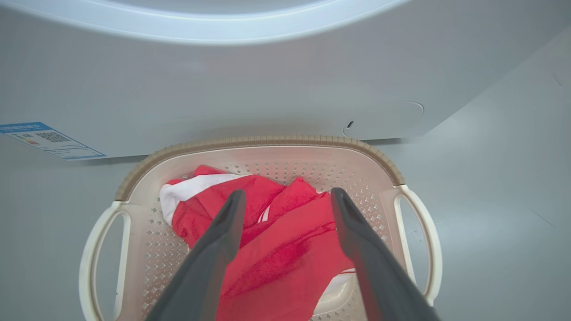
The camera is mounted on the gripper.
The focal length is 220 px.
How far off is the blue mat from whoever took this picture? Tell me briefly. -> There isn't a blue mat in this view.
